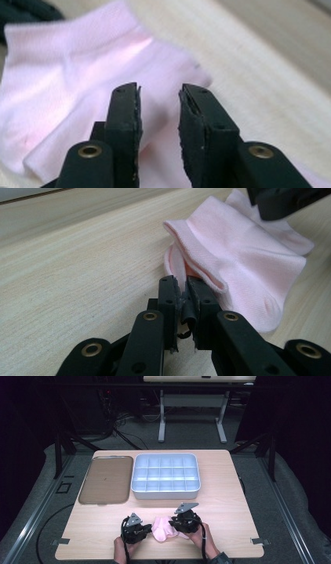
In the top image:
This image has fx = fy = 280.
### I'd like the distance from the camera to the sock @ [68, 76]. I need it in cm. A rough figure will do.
Looks like 12 cm.

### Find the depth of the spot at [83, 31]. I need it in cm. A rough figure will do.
Estimated at 13 cm.

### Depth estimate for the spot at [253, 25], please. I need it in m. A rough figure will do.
The camera is 0.17 m from the spot at [253, 25].

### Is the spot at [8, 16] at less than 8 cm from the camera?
nope

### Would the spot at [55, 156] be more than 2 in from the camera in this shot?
yep

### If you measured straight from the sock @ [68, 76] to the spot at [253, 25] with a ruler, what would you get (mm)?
Close to 113 mm.

